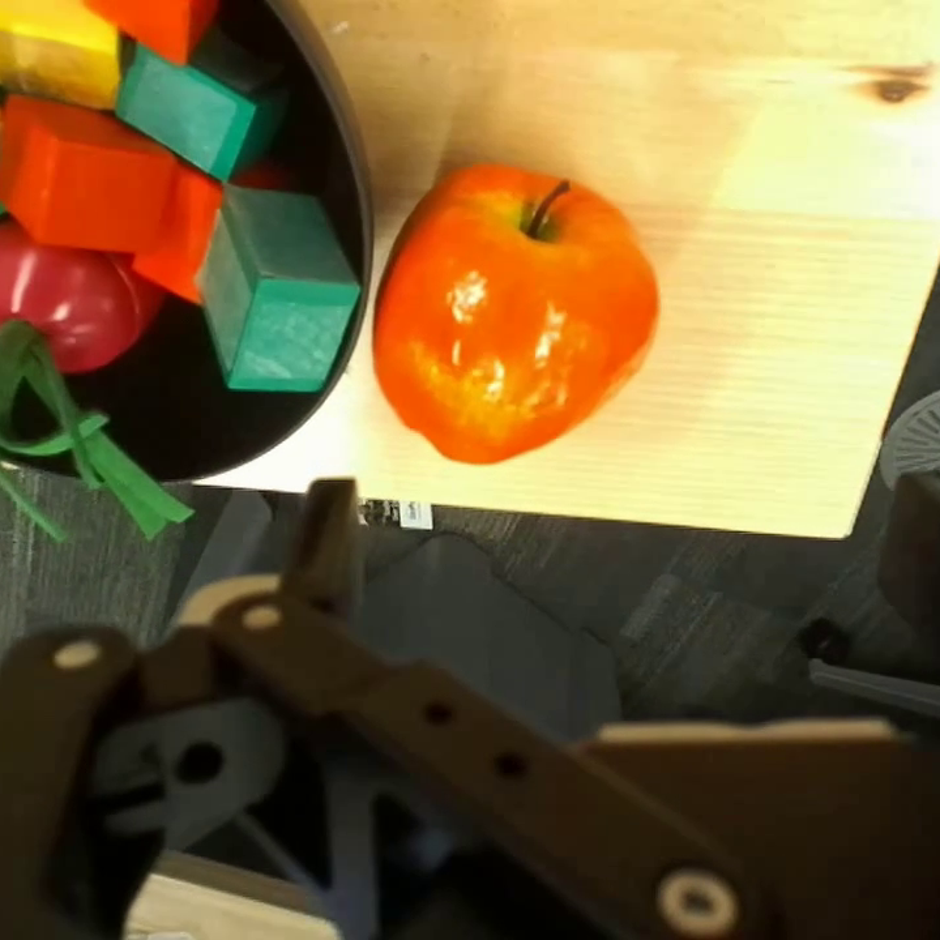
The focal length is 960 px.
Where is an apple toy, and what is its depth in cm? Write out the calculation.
Pixel: (511, 327)
Edges: (462, 463), (563, 180)
Span in the image = √((563 − 462)² + (463 − 180)²) = 300 px
True span ≈ 9.3 cm
Depth = focal length × true span / span in the image = 960 × 9.3 / 300 = 29.8 cm
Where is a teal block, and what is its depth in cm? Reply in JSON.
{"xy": [278, 299], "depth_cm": 26.2}
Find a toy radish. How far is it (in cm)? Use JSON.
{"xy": [55, 294], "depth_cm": 29.2}
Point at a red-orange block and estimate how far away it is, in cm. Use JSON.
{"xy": [80, 176], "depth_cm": 26.9}
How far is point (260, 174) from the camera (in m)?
0.301
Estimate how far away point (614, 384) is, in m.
0.300
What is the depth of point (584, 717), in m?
1.542
